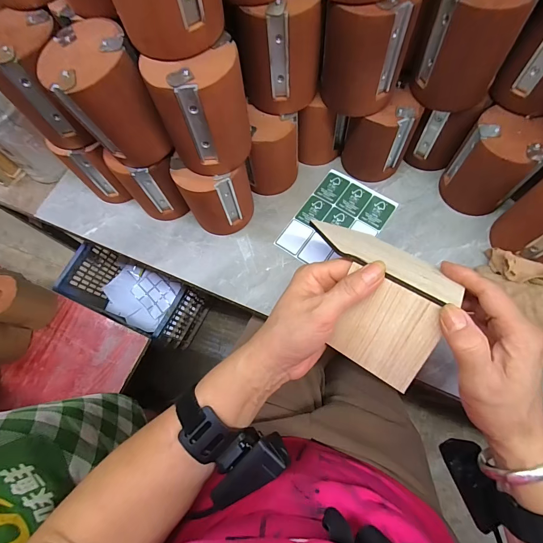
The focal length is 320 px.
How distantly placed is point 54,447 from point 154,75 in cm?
42.8

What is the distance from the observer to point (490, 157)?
1.072 feet

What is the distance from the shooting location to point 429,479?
39.4 cm

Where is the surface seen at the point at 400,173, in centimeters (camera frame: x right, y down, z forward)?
(17.6, -13.3, 43.8)

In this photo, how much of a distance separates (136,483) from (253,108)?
373 millimetres

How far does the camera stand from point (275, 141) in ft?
1.133

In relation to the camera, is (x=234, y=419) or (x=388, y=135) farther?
(x=388, y=135)

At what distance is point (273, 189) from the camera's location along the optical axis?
42.5cm

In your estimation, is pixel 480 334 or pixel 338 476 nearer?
pixel 480 334

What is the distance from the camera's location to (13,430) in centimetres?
37.5

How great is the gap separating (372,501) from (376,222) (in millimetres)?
299

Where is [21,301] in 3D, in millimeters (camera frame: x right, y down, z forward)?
(-464, 56, 598)

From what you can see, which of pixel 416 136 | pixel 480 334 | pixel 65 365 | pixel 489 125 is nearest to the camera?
pixel 480 334

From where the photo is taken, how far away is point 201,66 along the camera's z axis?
250 millimetres

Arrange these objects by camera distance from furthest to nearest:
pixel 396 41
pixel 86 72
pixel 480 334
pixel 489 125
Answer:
pixel 489 125, pixel 396 41, pixel 86 72, pixel 480 334

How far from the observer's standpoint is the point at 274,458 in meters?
0.259

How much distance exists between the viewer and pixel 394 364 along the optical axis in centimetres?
27.4

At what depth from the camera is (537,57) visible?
0.953ft

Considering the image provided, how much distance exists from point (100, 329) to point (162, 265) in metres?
0.342

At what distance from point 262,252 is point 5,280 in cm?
51.4

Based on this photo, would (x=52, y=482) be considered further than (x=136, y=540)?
Yes

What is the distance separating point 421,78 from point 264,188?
8.17 inches

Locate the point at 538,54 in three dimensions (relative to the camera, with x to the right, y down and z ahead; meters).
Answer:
(0.238, -0.194, 0.288)
